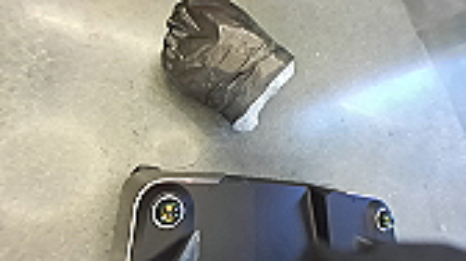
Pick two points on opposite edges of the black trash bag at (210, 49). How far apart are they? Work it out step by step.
True span ≈ 31.0 cm
Opposite edges: (169, 20), (271, 93)
Span in the image = √((271 - 169)² + (93 - 20)²) = 125 px
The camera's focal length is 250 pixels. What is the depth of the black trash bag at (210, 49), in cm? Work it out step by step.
Depth = focal length × true span / span in the image = 250 × 31.0 / 125 = 62.0 cm
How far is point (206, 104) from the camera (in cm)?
72.5
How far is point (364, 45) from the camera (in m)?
1.227
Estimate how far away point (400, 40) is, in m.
1.367
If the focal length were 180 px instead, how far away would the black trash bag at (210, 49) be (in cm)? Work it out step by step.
Depth = focal length × true span / span in the image = 180 × 31.0 / 125 = 44.6 cm
